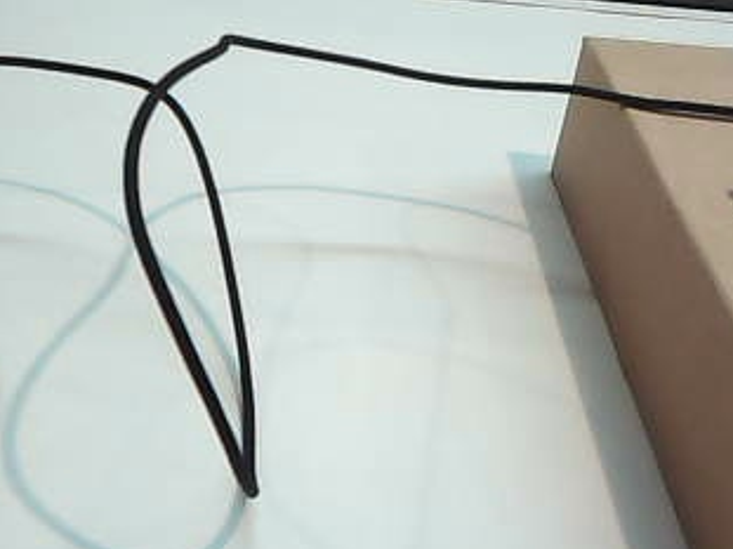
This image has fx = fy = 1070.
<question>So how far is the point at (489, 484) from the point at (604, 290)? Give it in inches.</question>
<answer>Around 4.2 inches.</answer>
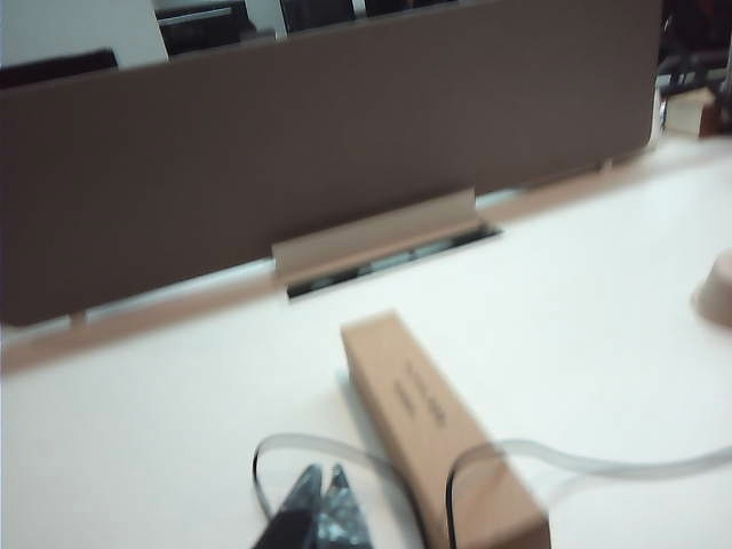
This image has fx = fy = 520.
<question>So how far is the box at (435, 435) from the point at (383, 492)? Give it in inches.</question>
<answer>Around 3.3 inches.</answer>
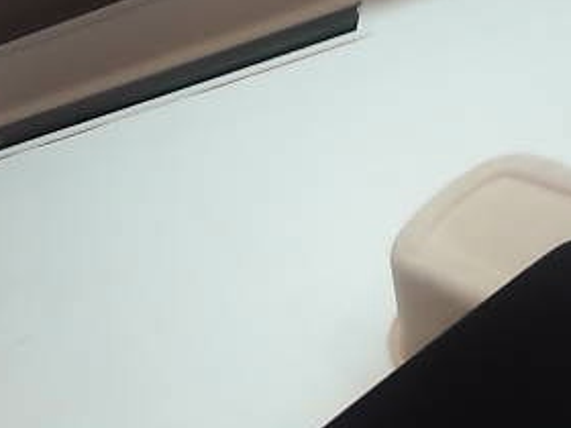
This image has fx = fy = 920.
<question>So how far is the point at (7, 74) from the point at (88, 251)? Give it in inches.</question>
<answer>Around 12.4 inches.</answer>
